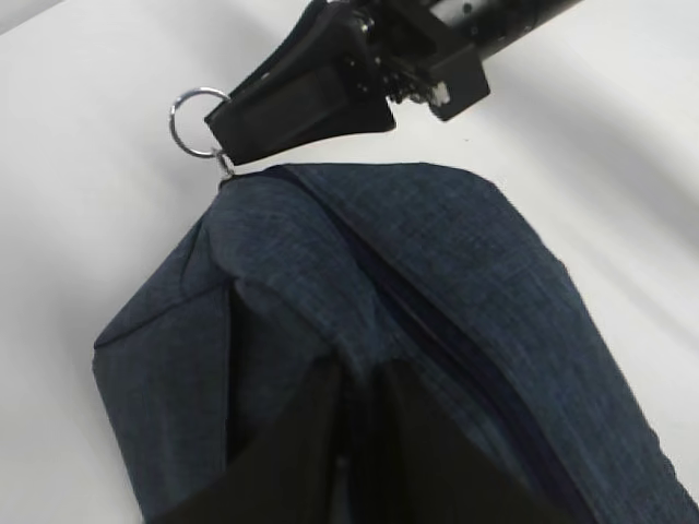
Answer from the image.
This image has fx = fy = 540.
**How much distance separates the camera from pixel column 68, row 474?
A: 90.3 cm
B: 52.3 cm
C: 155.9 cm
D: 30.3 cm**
D

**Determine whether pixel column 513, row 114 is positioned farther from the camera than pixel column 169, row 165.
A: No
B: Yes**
B

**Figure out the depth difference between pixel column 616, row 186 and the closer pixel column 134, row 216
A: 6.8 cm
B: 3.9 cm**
A

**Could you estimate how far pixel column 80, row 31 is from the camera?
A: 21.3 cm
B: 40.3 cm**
B

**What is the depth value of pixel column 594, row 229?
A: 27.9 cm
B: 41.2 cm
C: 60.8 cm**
B

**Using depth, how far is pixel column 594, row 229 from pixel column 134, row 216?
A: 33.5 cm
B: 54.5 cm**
A

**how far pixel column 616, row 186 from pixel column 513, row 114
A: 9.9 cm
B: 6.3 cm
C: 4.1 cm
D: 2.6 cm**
A

